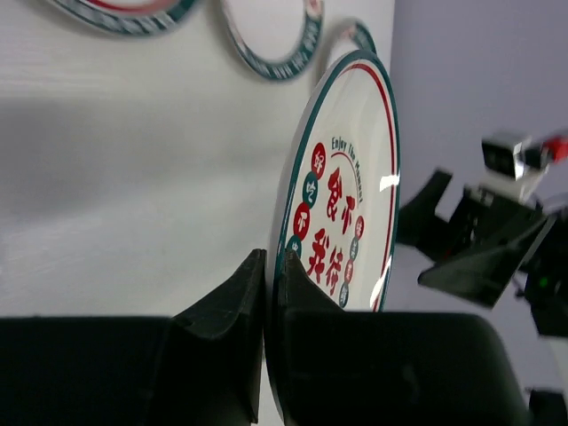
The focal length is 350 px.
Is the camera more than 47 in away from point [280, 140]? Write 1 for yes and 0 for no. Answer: 0
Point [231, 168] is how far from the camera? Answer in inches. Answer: 17.0 in
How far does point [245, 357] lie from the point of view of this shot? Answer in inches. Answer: 3.3 in
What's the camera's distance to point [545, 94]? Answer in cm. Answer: 64.3 cm
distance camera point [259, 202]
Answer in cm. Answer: 48.8 cm
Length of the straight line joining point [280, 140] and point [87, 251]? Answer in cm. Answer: 28.8 cm
